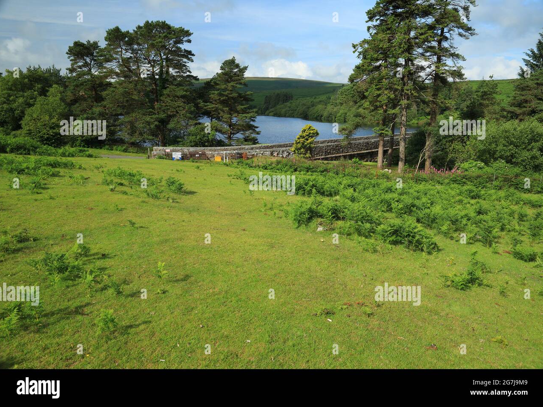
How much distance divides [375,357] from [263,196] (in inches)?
512

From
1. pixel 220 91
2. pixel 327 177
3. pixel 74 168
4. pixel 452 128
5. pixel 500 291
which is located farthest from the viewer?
pixel 220 91

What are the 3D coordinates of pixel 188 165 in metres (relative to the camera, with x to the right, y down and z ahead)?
(-7.30, -3.35, 27.76)

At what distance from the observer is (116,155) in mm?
32970

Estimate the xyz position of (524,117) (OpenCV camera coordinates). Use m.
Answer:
(28.78, -9.79, 35.82)

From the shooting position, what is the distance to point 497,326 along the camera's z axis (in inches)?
280

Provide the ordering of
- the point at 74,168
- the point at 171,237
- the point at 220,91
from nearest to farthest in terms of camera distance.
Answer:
1. the point at 171,237
2. the point at 74,168
3. the point at 220,91

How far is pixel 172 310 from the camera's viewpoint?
6.92 metres

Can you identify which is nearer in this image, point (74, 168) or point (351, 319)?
point (351, 319)

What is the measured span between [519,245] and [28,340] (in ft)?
49.7

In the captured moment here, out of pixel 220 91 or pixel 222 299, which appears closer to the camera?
pixel 222 299

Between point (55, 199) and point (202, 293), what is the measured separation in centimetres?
909

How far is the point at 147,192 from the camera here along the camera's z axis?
49.9ft

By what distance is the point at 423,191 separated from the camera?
18576 mm

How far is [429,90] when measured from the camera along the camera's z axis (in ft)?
91.2

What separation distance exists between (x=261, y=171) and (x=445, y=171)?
15.4 m

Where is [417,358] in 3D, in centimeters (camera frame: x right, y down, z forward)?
(273, 291, 591)

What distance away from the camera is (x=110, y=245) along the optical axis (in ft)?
31.5

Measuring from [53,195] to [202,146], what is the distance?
78.9ft

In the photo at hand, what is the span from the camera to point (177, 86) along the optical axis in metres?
42.6

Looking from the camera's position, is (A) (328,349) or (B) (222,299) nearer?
(A) (328,349)

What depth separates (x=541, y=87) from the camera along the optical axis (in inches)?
1409

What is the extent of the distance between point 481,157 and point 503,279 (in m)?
23.4
